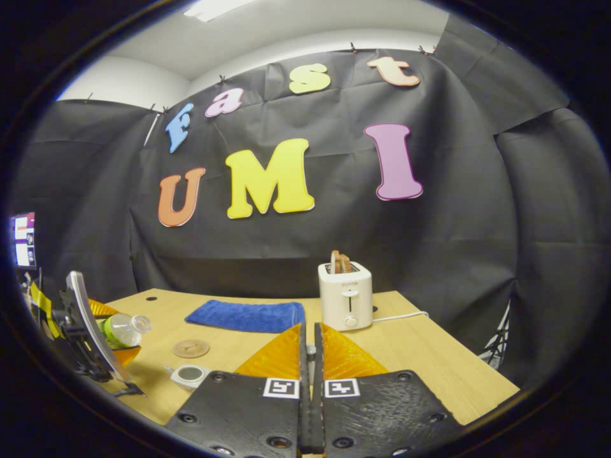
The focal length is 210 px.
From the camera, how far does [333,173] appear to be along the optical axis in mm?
651

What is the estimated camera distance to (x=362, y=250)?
0.631 meters

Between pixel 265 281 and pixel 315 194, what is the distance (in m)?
0.383

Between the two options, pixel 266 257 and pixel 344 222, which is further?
pixel 266 257

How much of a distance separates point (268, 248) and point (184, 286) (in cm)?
48.0

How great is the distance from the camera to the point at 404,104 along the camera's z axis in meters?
0.567

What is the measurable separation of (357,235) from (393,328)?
0.337m

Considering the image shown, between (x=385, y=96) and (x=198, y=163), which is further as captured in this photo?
(x=198, y=163)

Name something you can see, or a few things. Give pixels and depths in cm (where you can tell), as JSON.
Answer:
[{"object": "teapot", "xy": [189, 375]}, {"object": "white toaster", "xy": [345, 296], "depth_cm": 41.5}, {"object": "bottle", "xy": [123, 329]}, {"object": "coaster", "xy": [191, 348], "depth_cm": 33.9}, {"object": "screen", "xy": [23, 238]}, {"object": "wooden table", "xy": [431, 356], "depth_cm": 24.9}]

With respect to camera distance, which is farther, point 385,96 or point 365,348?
point 385,96

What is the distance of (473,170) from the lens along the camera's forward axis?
0.470 m

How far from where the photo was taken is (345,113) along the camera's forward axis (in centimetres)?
66.1

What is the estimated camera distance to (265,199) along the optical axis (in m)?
0.714

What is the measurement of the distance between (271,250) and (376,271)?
14.24 inches

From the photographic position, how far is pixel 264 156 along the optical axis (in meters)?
0.734

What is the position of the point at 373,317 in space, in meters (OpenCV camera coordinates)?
(0.176, 0.261, 0.470)

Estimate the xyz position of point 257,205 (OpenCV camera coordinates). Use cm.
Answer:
(-17.3, -9.8, 72.0)

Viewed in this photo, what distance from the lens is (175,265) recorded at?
0.780 meters
